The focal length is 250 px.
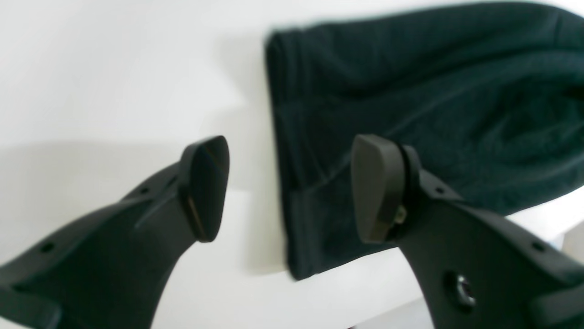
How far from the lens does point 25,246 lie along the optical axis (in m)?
0.138

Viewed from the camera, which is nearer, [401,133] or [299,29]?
[299,29]

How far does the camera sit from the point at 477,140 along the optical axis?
0.726 feet

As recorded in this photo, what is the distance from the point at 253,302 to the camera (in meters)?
0.184

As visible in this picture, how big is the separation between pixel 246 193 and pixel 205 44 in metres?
0.094

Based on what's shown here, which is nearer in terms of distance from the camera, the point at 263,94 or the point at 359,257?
the point at 263,94

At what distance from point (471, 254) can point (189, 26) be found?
0.542 feet

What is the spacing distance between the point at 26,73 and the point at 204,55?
0.090 m

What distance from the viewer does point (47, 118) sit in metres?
0.131

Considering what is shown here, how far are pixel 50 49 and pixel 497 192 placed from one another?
0.350 metres

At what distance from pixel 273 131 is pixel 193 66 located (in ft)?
0.199

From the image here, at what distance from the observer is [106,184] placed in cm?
14.4

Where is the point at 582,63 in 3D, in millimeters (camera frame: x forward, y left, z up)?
(239, -284, 103)

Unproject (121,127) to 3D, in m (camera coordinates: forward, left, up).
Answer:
(0.140, 0.100, 0.022)

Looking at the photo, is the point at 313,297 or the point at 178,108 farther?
the point at 313,297

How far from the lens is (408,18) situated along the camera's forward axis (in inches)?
7.04

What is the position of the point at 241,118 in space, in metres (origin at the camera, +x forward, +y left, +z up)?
(0.157, 0.035, 0.031)

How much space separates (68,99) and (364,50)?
182 millimetres

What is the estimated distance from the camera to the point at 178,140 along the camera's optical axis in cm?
14.9

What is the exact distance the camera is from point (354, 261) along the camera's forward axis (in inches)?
8.05

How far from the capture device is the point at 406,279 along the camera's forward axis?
22.5cm
